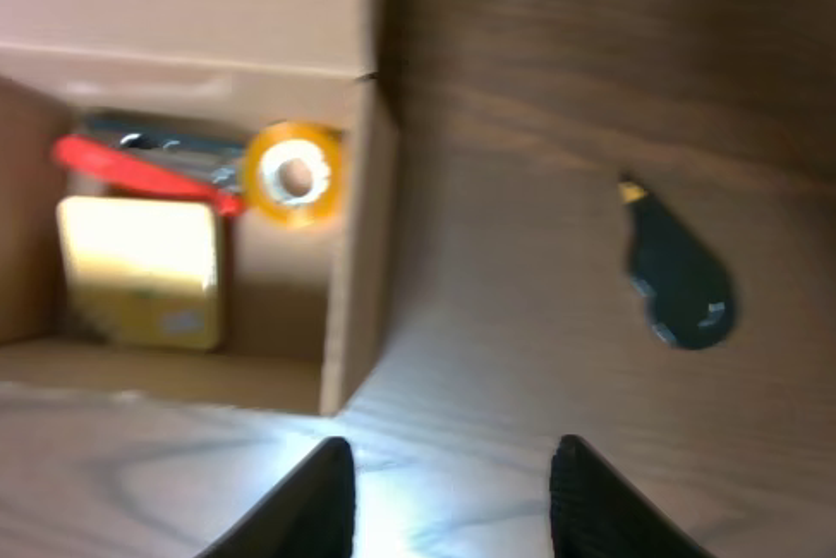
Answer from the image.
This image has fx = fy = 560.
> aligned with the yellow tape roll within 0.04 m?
no
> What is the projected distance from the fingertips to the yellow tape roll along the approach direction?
approx. 0.23 m
